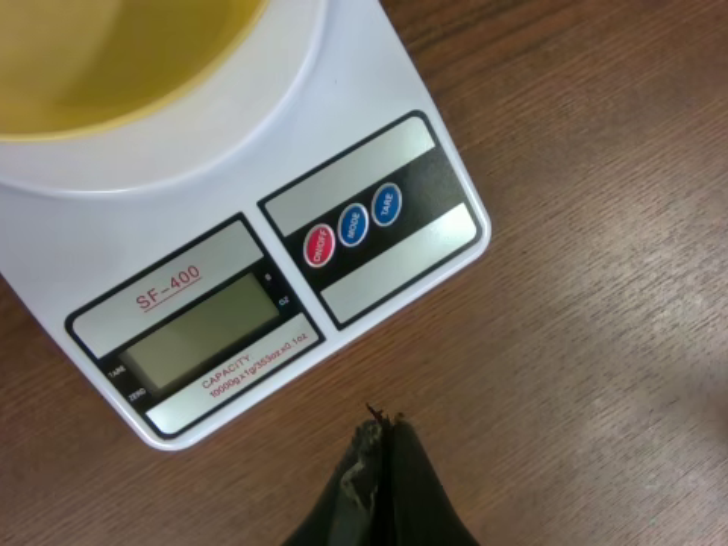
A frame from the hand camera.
If you measured straight from point [41, 187] to point [214, 220] with a ruler, what would you get? In metres, please.

I get 0.049 m.

Which is closer: point [519, 437], point [338, 87]?

Pretty sure it's point [338, 87].

What distance is there between point [519, 437] and point [338, 87]? In metres, please.

The distance is about 0.168 m.

